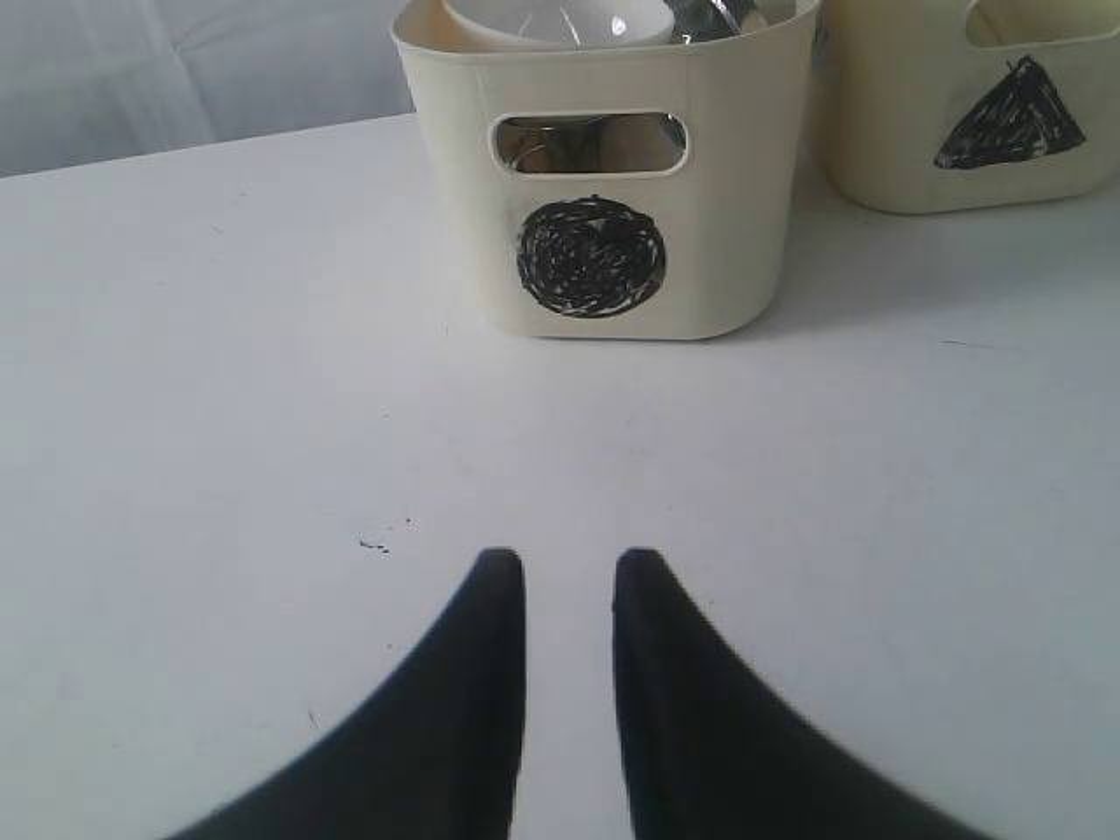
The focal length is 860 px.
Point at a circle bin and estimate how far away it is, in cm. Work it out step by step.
Location: (604, 175)
Endpoints: (434, 170), (793, 170)
Apparent size = 793 - 434 = 359 px
Actual size ~ 15.9 cm
Depth = focal length * actual size / apparent size = 860 * 15.9 / 359 = 38.1 cm
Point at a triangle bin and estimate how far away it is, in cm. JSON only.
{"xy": [980, 105], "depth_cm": 45.0}
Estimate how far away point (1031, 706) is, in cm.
27.1
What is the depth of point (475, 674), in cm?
8.3
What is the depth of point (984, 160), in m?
0.474
